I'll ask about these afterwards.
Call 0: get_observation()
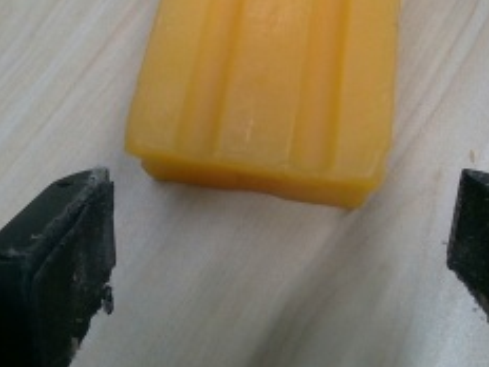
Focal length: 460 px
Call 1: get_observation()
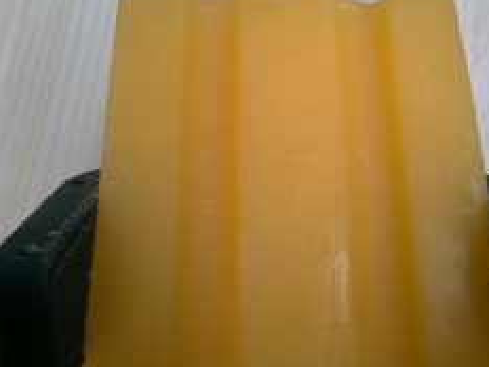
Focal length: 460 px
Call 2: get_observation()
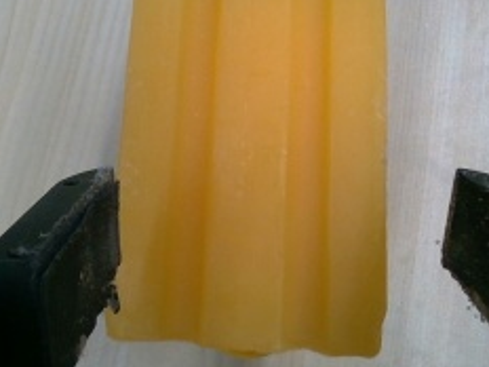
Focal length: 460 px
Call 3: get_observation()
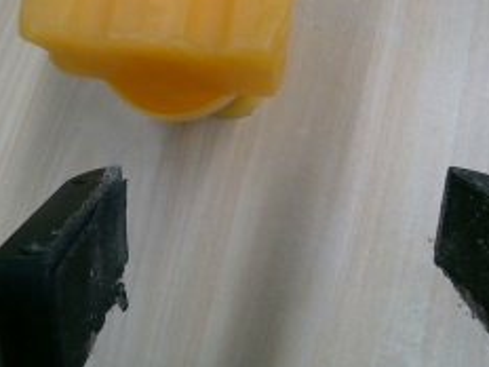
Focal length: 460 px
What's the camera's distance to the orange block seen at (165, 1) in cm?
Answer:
11.4 centimeters
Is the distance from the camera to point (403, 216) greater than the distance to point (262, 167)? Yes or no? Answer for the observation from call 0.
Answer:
yes
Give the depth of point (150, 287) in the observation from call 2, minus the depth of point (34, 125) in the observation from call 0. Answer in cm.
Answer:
-4.2 centimeters
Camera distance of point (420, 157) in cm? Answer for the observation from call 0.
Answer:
15.0 centimeters
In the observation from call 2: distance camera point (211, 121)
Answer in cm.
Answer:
12.3 centimeters
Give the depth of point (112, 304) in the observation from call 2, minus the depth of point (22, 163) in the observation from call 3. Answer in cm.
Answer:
-8.3 centimeters
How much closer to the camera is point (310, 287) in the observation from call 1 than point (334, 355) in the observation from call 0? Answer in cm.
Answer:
6.1 centimeters
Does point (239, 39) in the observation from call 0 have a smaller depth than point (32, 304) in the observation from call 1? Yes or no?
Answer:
no
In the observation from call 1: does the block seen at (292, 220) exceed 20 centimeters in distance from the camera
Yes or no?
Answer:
no
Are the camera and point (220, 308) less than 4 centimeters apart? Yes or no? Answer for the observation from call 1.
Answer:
no
